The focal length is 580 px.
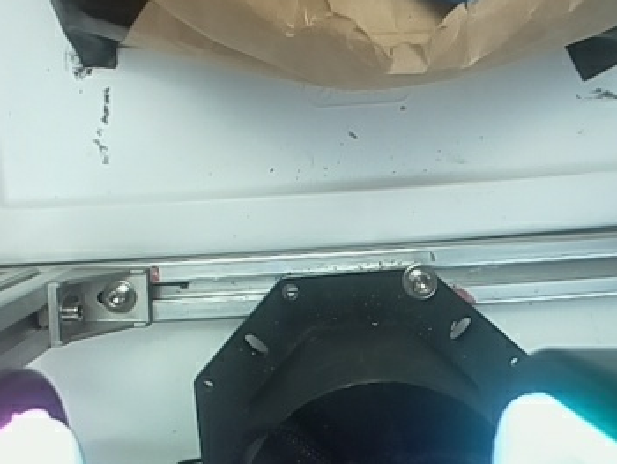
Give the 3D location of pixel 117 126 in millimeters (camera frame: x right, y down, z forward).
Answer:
(-91, -50, 270)

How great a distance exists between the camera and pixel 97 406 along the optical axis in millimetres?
275

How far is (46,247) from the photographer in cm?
27.1

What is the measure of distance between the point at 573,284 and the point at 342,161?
4.75 inches

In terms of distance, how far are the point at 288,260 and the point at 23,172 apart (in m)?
0.135

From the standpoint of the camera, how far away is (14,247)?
0.270 meters

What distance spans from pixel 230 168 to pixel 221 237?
0.107 ft

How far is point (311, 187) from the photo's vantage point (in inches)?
10.69

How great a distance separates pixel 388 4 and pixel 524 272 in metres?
0.140

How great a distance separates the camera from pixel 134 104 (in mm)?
270

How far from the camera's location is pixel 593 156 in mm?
273

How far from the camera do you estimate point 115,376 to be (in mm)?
275

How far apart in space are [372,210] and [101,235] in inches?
5.07

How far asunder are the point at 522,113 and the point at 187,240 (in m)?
0.167

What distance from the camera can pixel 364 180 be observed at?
0.272 metres

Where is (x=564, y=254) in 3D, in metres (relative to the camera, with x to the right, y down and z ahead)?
(0.118, 0.011, 0.274)

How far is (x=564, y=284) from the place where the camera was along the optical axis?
0.274 meters

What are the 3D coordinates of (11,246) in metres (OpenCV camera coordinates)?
(-0.143, 0.007, 0.270)
